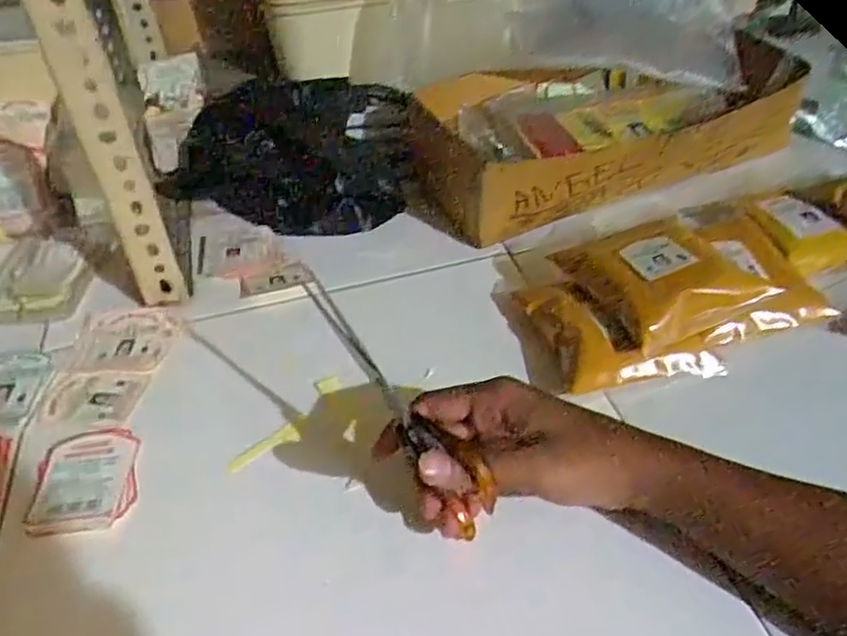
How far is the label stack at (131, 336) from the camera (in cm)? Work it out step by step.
Opposite edges: (77, 339), (175, 339)
True size ≈ 7.9 cm
Apparent size = 175 − 77 = 98 px
Focal length ≈ 710 px
Depth = focal length × true size ÷ apparent size = 710 × 7.9 ÷ 98 = 57.2 cm
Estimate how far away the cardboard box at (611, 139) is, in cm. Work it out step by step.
Opposite edges: (411, 165), (799, 105)
True size ≈ 38.7 cm
Apparent size = √((799 − 411)² + (165 − 105)²) = 393 px
Depth = focal length × true size ÷ apparent size = 710 × 38.7 ÷ 393 = 69.9 cm
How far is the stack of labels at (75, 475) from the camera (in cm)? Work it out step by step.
Opposite edges: (36, 486), (137, 486)
True size ≈ 6.6 cm
Apparent size = 137 − 36 = 101 px
Depth = focal length × true size ÷ apparent size = 710 × 6.6 ÷ 101 = 46.4 cm
